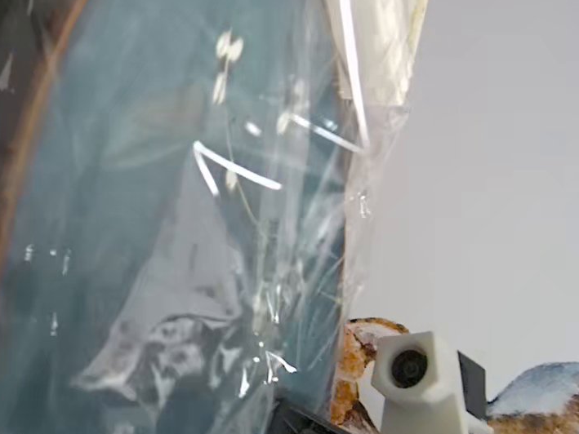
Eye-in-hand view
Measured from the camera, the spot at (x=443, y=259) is 67.7 centimeters away.
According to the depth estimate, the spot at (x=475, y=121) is 68.2 centimeters from the camera.
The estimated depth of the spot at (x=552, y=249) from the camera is 65.9 centimeters.
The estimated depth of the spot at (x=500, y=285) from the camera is 66.5 centimeters.
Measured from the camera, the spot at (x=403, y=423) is 29.6 centimeters away.
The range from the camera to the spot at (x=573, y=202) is 66.0 centimeters.
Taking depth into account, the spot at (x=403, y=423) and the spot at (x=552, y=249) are 41.5 centimeters apart.
